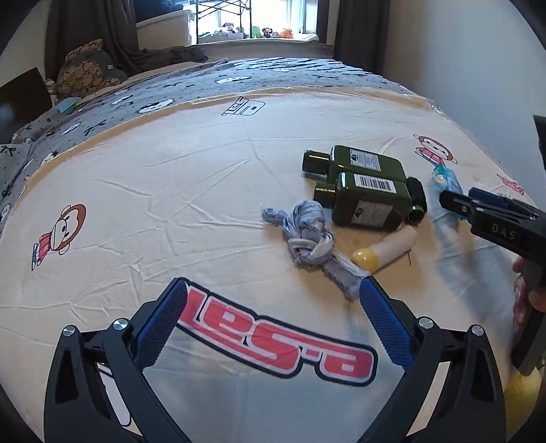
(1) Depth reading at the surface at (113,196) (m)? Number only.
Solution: 0.208
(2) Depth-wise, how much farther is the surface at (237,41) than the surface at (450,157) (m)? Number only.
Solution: 0.793
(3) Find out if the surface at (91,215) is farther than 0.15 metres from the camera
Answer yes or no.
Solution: yes
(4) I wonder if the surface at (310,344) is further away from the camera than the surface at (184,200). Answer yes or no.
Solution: no
